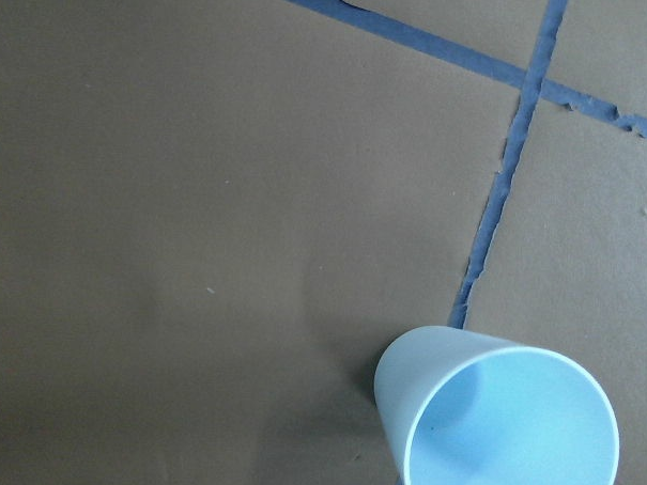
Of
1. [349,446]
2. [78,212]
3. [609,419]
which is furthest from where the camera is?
[349,446]

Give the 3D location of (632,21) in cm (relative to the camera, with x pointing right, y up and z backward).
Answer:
(15.7, 11.3, -25.0)

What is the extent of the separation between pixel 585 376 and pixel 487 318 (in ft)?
0.28

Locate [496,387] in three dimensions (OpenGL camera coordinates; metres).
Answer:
(0.080, -0.067, -0.230)

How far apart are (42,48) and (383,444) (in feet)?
0.79

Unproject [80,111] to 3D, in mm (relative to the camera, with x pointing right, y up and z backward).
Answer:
(-107, 58, -220)

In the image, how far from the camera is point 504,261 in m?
0.25

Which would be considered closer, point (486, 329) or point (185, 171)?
point (185, 171)

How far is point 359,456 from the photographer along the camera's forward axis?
0.24 meters

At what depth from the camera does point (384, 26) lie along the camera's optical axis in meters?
0.23

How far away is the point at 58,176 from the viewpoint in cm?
22.0

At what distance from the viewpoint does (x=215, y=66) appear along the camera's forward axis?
22.6 centimetres

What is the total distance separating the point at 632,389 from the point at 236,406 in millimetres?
207

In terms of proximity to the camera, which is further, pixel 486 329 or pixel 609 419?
pixel 486 329

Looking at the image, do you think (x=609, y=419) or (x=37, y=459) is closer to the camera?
(x=609, y=419)

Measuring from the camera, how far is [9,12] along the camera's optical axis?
0.21 metres

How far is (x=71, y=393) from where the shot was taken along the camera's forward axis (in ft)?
0.74

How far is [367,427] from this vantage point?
0.24 metres

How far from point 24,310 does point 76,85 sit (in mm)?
102

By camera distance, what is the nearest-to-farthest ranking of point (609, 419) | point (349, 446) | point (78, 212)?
point (609, 419) < point (78, 212) < point (349, 446)

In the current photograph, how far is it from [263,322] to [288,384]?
32mm

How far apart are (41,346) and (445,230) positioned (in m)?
0.19

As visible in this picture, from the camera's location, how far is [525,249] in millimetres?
250
